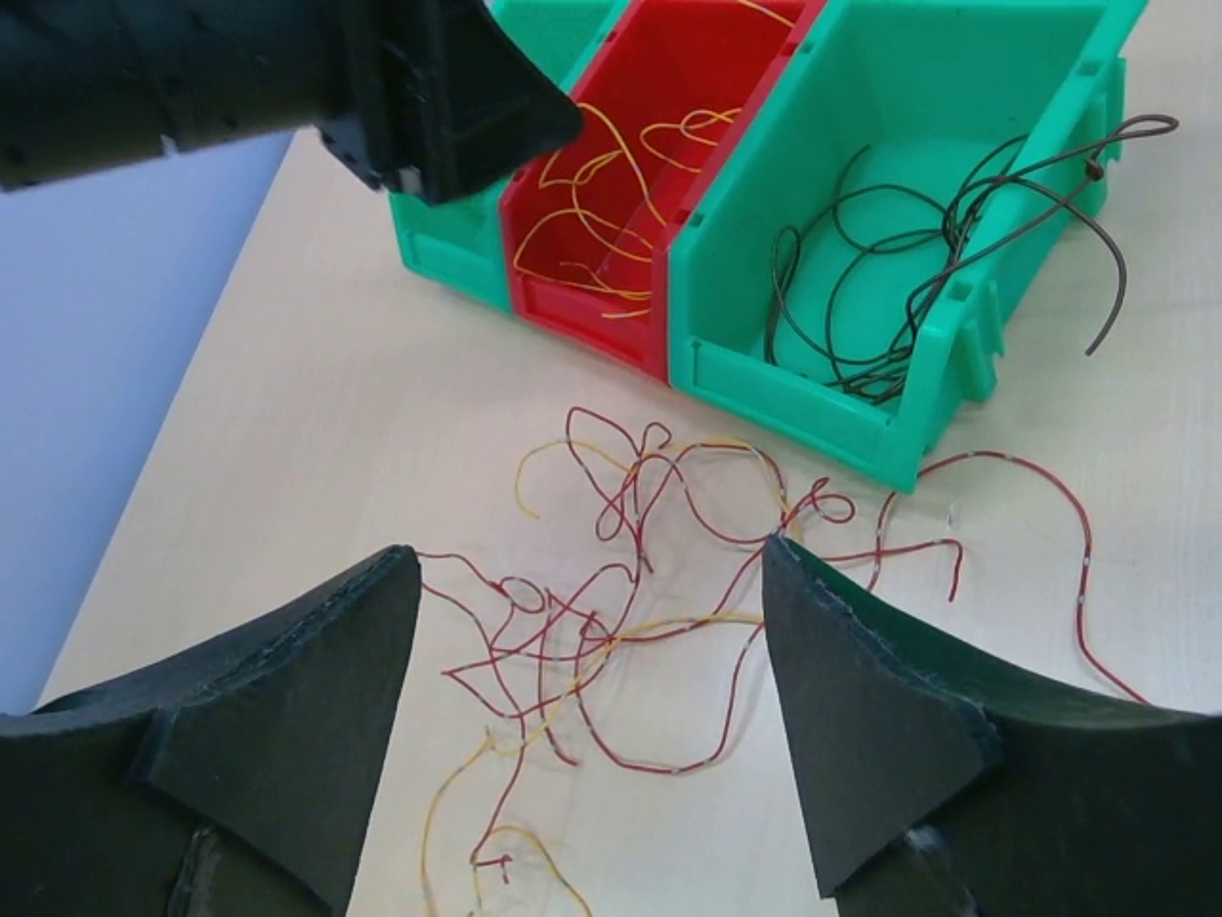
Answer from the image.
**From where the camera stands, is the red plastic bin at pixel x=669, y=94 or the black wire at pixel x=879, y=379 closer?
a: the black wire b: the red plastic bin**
a: the black wire

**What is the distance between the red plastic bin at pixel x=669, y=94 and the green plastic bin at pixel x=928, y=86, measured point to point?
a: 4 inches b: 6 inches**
b: 6 inches

